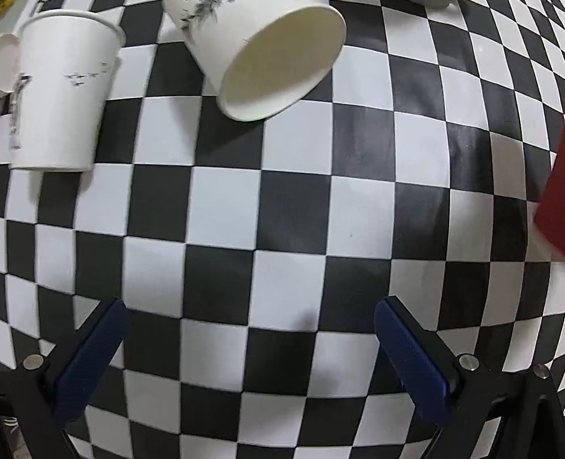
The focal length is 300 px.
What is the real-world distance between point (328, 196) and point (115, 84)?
0.519 feet

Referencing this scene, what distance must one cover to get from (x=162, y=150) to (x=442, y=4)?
238 mm

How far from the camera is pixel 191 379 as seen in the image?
16.4 cm

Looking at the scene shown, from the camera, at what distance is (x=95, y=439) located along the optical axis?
6.36 inches

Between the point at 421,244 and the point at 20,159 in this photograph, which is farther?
the point at 421,244

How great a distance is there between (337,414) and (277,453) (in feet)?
0.167

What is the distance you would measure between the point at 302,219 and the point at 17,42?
0.273 metres

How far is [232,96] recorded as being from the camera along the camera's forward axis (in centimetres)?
13.8

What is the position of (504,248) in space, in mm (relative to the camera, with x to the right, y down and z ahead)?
(156, 16, 169)

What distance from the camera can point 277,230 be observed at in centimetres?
16.6

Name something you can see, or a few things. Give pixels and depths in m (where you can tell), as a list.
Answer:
- upside-down cup (60, 93): 0.112 m
- tipped cup (254, 43)
- counter (247, 221): 0.165 m

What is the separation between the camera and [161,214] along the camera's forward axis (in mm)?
164

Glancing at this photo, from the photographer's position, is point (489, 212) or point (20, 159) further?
point (489, 212)

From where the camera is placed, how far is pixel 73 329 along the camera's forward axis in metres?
0.162

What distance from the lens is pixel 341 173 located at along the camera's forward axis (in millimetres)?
167

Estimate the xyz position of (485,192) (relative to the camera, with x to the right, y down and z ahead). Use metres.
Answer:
(0.138, -0.022, 0.169)

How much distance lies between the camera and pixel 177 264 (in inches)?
6.48
